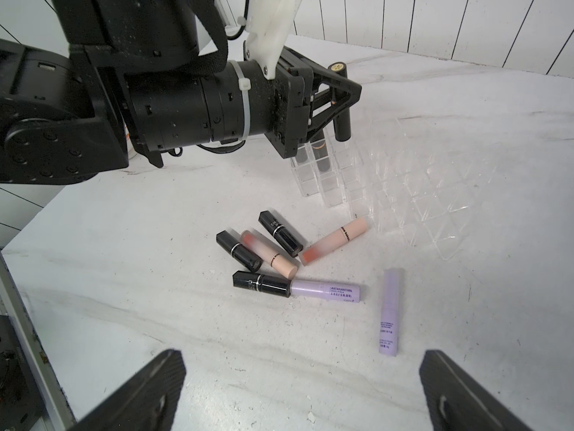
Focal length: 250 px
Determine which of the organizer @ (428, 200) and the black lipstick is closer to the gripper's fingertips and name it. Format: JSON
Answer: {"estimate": "black lipstick"}
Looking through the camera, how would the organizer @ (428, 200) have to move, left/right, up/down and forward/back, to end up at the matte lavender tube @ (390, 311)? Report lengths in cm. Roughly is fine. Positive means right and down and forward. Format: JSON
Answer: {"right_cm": -7, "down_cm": 11, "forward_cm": -5}
